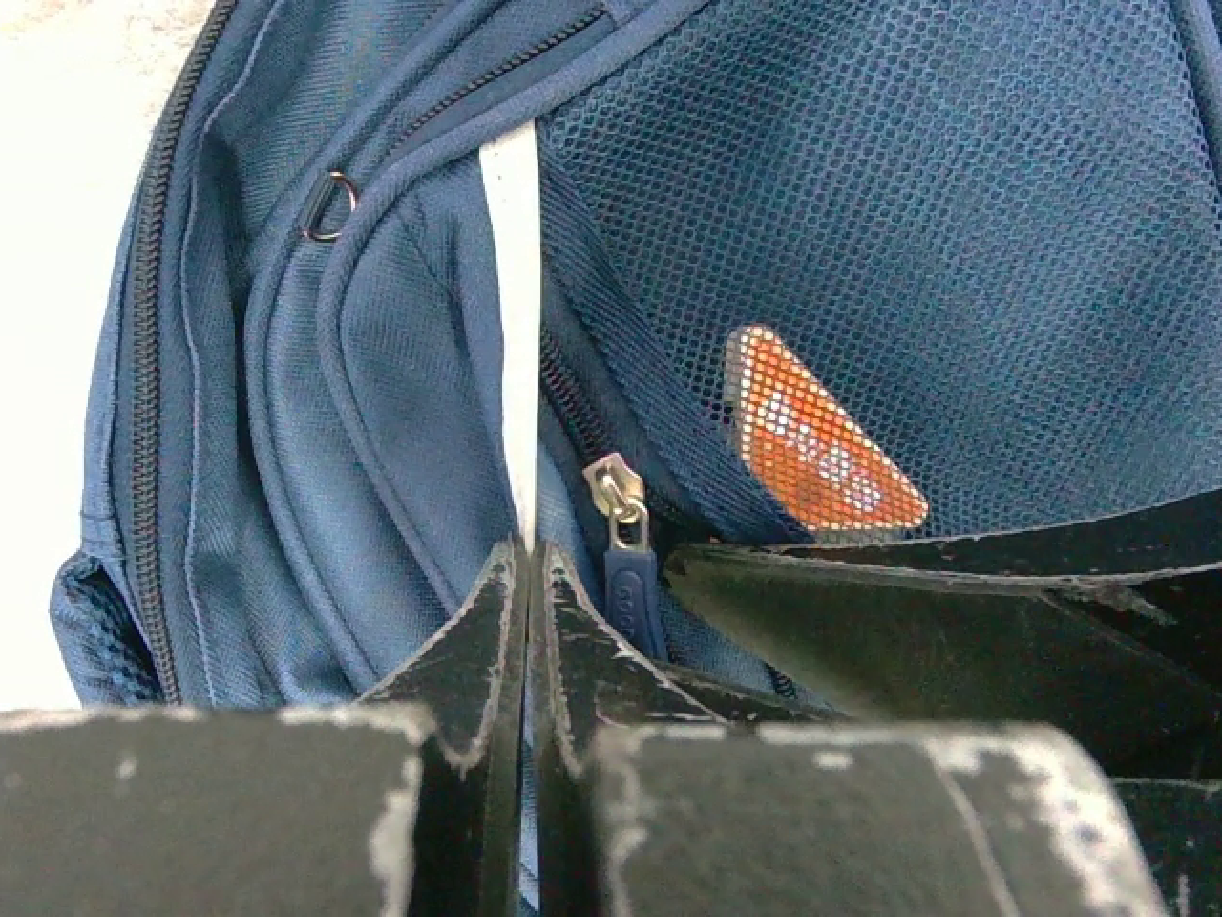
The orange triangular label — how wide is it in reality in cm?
2.1
